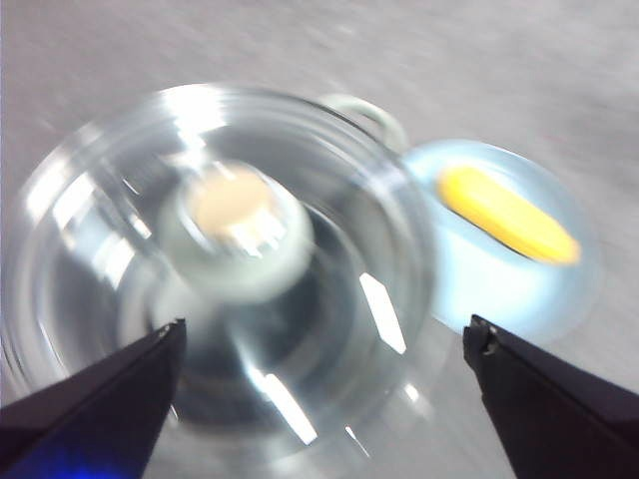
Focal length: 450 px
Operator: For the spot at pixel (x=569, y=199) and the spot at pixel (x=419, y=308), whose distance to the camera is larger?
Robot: the spot at pixel (x=569, y=199)
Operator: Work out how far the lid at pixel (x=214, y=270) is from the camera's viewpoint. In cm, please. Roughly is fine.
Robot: about 23 cm
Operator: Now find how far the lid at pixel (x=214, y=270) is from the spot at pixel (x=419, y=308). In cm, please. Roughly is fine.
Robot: about 12 cm
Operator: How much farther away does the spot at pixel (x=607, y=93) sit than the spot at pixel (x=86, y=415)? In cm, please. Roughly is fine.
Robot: about 46 cm
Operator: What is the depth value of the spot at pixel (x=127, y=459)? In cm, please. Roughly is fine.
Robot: about 10 cm
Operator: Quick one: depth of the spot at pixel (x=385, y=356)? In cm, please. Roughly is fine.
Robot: about 26 cm
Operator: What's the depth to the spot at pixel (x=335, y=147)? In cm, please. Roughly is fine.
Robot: about 31 cm
